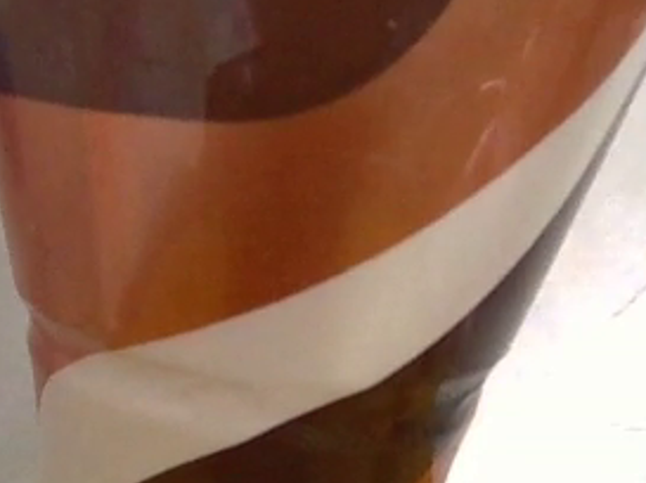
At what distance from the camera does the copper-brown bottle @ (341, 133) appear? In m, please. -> 0.051 m
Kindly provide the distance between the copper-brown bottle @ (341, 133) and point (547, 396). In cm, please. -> 12.3 cm
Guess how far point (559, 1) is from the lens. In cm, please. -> 5.2 cm
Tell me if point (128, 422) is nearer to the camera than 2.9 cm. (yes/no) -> No
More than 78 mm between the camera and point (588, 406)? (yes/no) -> Yes
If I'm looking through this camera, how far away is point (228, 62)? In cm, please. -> 5.0 cm
